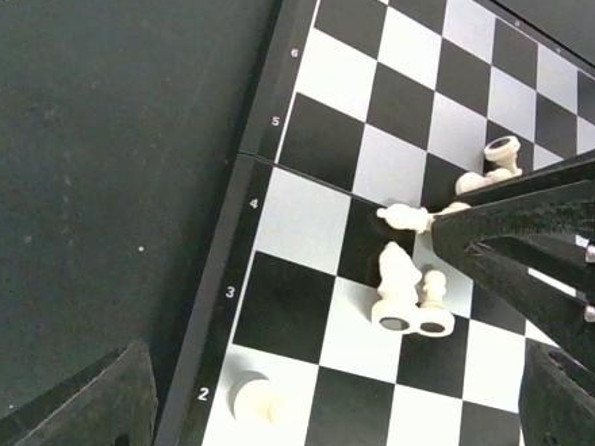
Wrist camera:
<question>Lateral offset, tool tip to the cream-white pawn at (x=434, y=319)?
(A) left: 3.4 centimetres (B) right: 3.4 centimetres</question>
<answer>B</answer>
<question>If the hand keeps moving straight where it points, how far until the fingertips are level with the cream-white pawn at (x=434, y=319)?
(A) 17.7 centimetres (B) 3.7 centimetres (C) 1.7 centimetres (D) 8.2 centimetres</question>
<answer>D</answer>
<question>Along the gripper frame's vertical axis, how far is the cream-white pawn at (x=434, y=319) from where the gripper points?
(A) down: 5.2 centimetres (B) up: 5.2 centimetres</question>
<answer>A</answer>
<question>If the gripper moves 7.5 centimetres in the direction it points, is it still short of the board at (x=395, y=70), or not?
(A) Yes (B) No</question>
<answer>A</answer>
